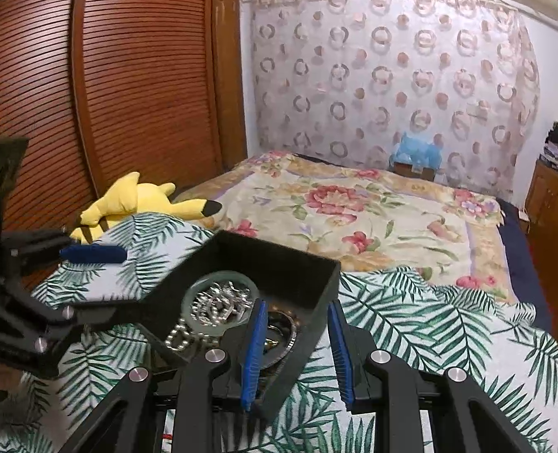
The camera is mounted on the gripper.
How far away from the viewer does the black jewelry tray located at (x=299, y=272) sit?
22.1 cm.
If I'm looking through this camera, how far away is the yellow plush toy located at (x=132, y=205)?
63.6 cm.
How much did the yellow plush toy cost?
Can't tell from the photo
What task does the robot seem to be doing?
Handling small items in a box
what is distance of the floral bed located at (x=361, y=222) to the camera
88.3 cm.
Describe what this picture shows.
Black gripper fingers with blue parts are around a dark open box holding jewelry-like items on a leaf-patterned cloth, with a yellow plush toy and a floral-covered bed behind it.
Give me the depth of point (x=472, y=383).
5.0 cm.
